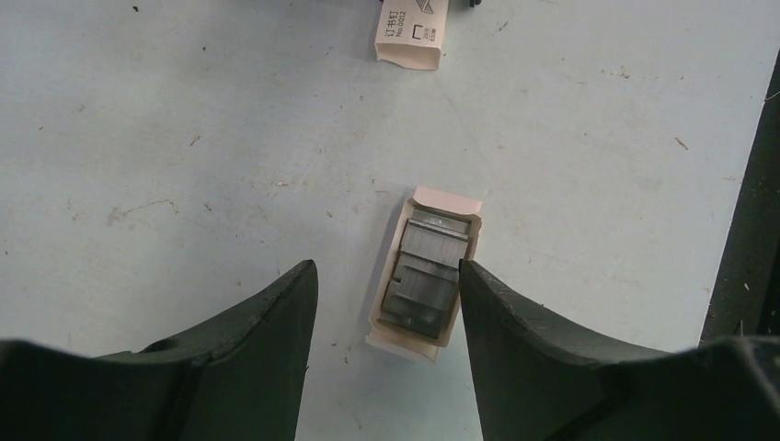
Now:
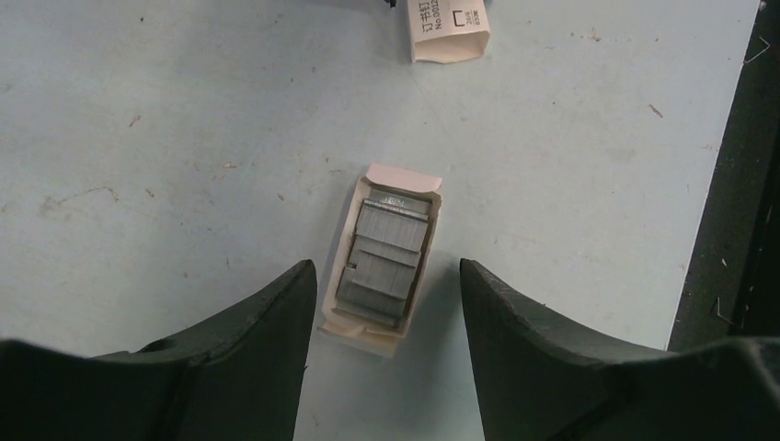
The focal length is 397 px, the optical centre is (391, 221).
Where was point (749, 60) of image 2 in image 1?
[770, 97]
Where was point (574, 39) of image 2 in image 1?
[604, 76]
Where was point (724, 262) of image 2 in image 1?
[746, 286]
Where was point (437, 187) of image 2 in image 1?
[478, 210]
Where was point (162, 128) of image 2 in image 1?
[220, 147]
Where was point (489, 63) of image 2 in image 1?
[525, 96]
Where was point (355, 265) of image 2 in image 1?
[399, 280]
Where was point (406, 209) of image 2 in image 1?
[447, 229]
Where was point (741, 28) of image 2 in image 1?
[763, 68]
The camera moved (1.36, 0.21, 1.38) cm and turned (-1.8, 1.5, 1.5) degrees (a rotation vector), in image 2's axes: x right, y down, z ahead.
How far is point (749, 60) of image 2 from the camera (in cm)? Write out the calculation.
Same point in image 1: (770, 97)
Lens distortion: small
Corrected for the turn = (770, 97) rotated by (1.8, -1.5, -1.5) degrees = (751, 77)
Disparity in y = 77 − 60 = 17 px
Pixels from centre = 77 − 221 = -144 px
Depth = (focal length × move down − pixels from centre × move ahead) / disparity = (397 × 0.21 − (-144) × 1.38) / 17 = (83.37 − (-198.72)) / 17 = 282.09 / 17 = 16.6 cm
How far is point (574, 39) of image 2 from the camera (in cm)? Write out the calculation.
Same point in image 1: (604, 76)
Lens distortion: small
Corrected for the turn = (604, 76) rotated by (1.8, -1.5, -1.5) degrees = (589, 58)
Disparity in y = 58 − 39 = 19 px
Pixels from centre = 58 − 221 = -163 px
Depth = (focal length × move down − pixels from centre × move ahead) / disparity = (397 × 0.21 − (-163) × 1.38) / 19 = (83.37 − (-224.94)) / 19 = 308.31 / 19 = 16.2 cm
